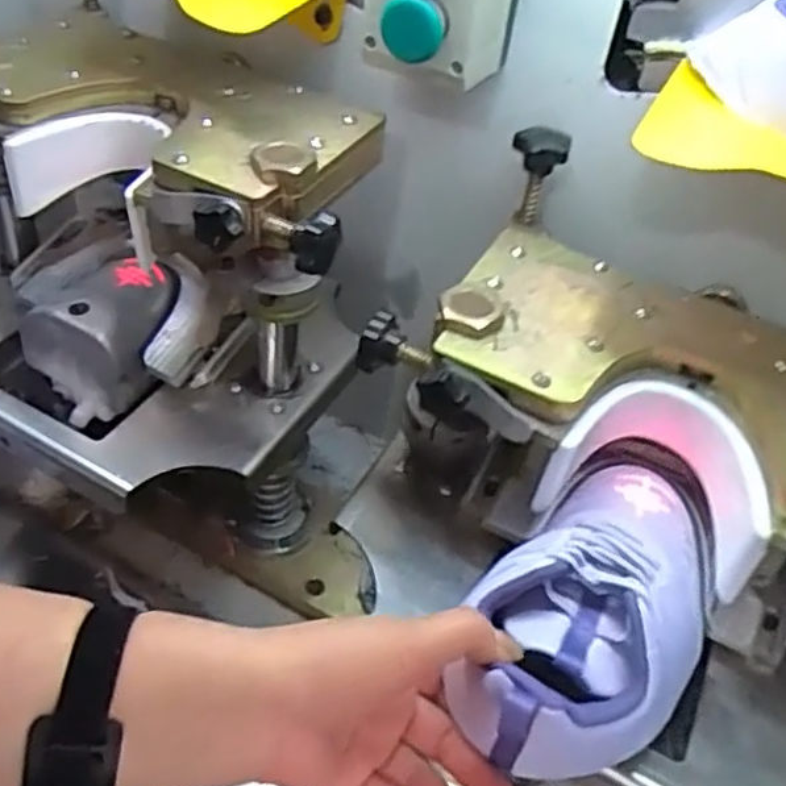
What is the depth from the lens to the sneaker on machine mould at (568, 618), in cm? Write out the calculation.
Edges: (596, 465), (594, 775)
True size across the view: about 15.8 cm
Size in the image = sqrt((596 - 594)^2 + (775 - 465)^2) = 310 px
Focal length: about 840 px
Distance from the camera = focal length * true size / size in the image = 840 * 15.8 / 310 = 42.8 cm
